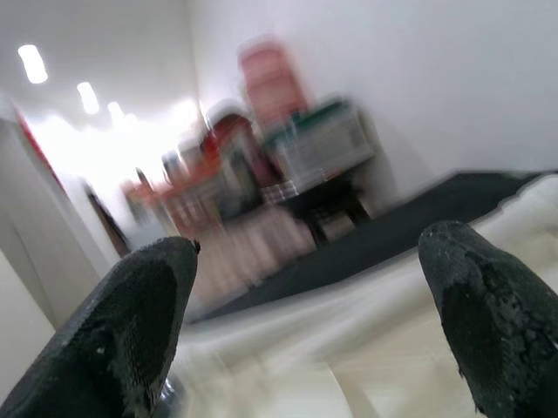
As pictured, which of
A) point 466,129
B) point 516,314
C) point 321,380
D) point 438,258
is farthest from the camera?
point 466,129

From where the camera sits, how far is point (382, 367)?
1.067 feet

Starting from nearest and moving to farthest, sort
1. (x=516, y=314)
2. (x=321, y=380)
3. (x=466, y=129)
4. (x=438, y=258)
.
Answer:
(x=516, y=314) < (x=438, y=258) < (x=321, y=380) < (x=466, y=129)

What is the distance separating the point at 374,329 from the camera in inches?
13.88

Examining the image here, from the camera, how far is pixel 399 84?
0.852 metres

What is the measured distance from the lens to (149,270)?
0.244 ft

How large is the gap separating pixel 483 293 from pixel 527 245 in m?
0.345

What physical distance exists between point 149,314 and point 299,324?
1.153ft

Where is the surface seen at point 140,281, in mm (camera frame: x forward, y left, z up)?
(72, 28, -15)

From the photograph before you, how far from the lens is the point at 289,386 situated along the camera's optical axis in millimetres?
357

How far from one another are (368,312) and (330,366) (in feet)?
0.217

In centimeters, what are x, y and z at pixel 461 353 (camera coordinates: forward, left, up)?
(8.0, -4.0, -3.3)

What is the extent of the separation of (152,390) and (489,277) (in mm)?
71

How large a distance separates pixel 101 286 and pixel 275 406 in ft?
1.104

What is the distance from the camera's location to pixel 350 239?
2.515 feet

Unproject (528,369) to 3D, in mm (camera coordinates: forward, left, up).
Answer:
(61, -42, -28)

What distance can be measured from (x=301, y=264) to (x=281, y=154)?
1.337ft

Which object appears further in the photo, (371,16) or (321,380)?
(371,16)

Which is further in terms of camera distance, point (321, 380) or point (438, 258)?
point (321, 380)

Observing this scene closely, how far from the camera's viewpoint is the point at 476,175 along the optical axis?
2.516ft

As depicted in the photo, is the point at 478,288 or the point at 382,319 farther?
the point at 382,319

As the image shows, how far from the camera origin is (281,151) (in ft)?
3.436

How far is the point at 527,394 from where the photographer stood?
0.062 meters
